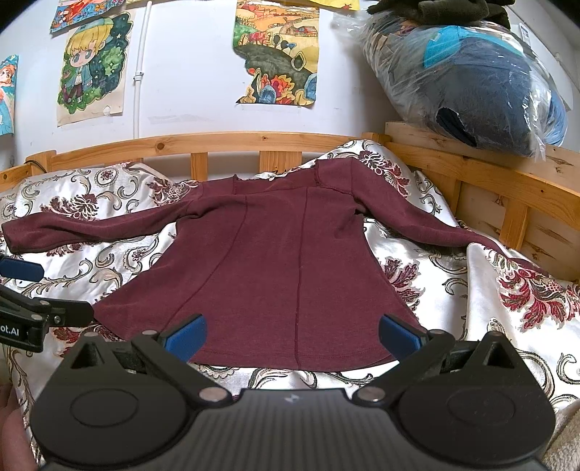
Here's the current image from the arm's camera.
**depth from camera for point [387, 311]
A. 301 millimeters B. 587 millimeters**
A.

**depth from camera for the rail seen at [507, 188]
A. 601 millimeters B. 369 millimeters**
B.

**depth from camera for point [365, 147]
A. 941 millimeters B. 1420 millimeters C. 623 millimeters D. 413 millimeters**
C.

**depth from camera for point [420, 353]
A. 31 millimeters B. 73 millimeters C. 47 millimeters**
B.

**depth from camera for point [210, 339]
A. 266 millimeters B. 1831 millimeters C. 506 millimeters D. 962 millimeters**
A.

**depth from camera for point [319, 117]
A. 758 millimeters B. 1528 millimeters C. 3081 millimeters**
A.

